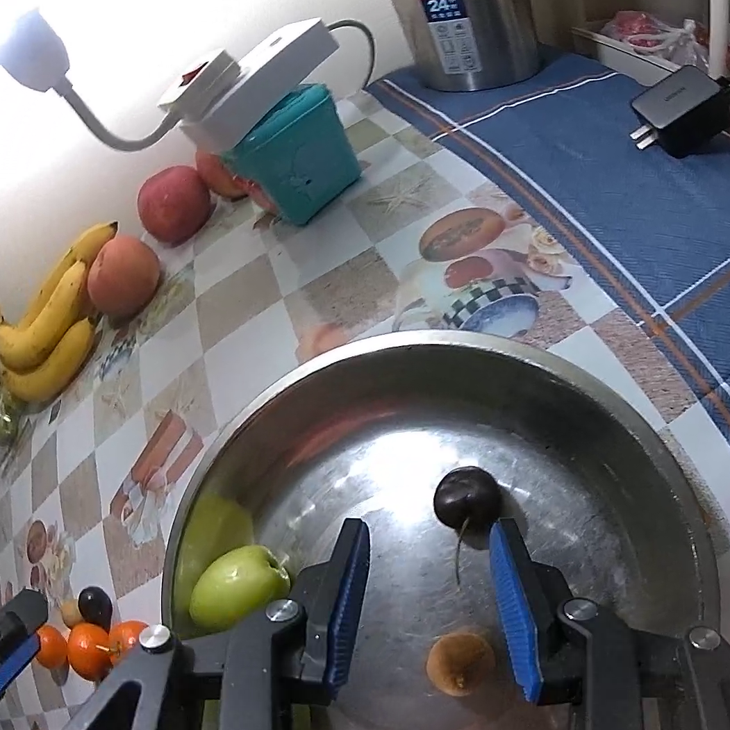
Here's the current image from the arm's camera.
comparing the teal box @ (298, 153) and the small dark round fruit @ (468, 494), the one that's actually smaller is the small dark round fruit.
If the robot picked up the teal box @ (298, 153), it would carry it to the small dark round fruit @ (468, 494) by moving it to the right in the frame.
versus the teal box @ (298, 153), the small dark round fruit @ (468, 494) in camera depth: closer
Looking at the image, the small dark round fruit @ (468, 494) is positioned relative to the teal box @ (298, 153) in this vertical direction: down.
